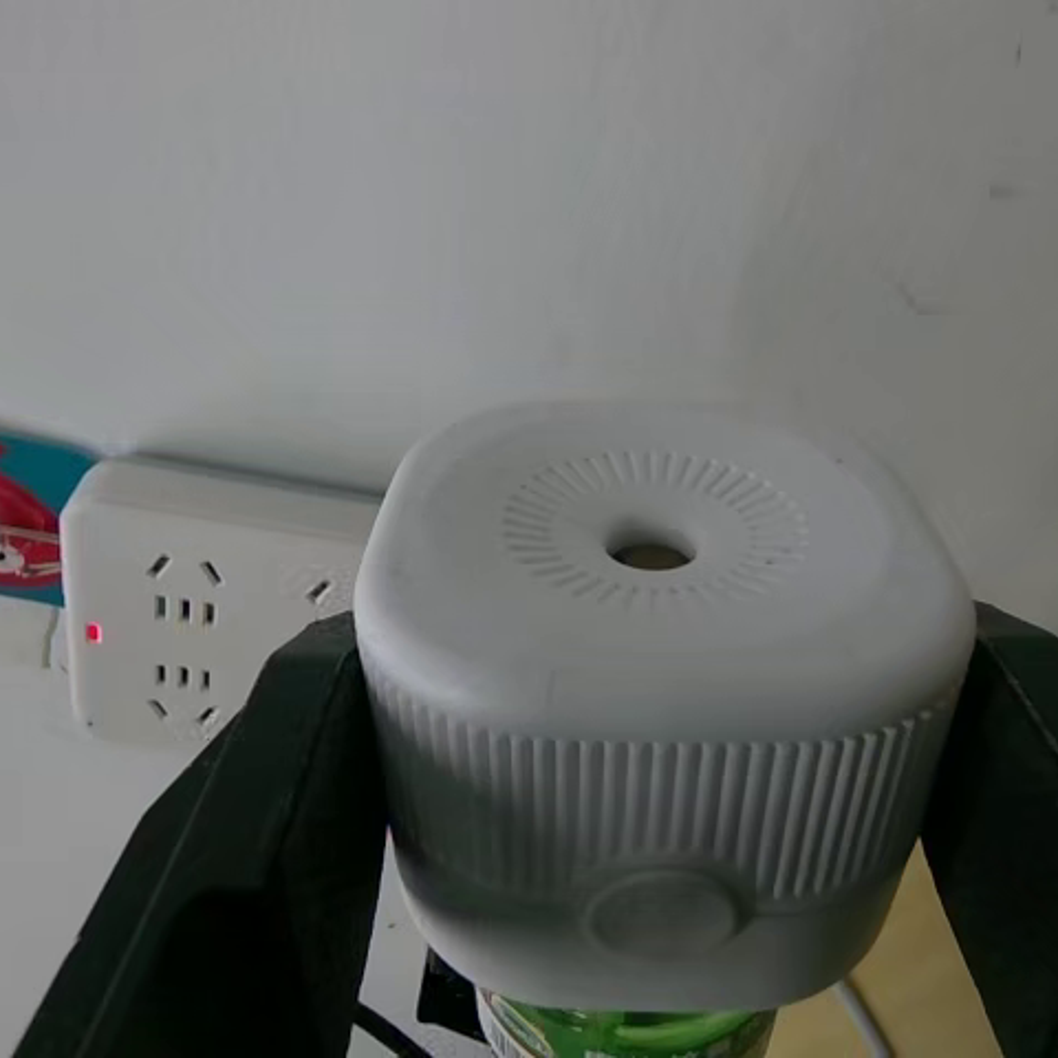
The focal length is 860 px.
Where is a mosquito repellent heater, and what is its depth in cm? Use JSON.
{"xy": [666, 638], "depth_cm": 7.0}
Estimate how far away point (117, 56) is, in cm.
18.8
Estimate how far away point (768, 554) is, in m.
0.08
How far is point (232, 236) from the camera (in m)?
0.22
